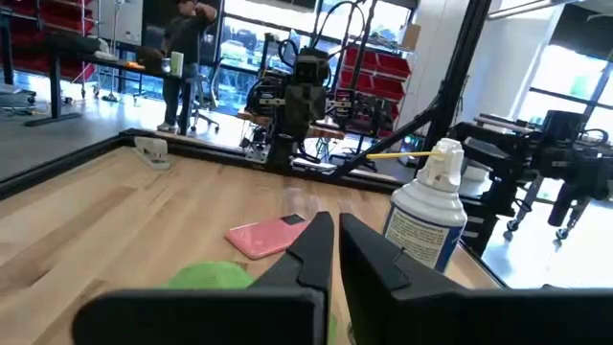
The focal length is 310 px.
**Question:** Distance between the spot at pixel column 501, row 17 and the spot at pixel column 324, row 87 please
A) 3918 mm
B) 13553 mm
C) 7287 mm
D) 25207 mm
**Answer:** A) 3918 mm

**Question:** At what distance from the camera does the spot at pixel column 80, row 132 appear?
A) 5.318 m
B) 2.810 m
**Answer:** B) 2.810 m

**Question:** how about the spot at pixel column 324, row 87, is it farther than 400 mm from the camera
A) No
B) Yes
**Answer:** B) Yes

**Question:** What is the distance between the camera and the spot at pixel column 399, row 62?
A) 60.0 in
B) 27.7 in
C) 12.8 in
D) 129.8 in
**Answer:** D) 129.8 in

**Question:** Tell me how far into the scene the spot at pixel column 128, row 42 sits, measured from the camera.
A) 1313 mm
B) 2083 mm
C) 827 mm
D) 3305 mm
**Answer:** D) 3305 mm

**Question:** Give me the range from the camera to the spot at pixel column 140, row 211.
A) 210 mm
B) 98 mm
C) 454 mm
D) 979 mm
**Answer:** C) 454 mm

